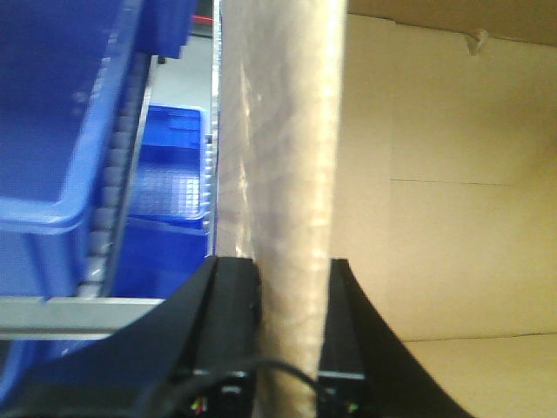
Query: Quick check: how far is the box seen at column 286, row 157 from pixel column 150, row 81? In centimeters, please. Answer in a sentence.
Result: I'd say 67.1 cm.
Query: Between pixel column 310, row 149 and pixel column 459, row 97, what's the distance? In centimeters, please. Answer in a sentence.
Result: It's about 31.2 cm.
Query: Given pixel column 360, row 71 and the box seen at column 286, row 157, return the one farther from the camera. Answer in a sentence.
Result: Pixel column 360, row 71 is further away.
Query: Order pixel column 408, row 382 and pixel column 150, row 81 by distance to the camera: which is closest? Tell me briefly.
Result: Should be pixel column 408, row 382.
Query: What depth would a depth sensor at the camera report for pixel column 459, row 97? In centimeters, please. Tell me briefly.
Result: Depth: 34.5 cm.
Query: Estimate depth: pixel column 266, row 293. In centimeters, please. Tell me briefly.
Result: Estimated at 9.9 cm.
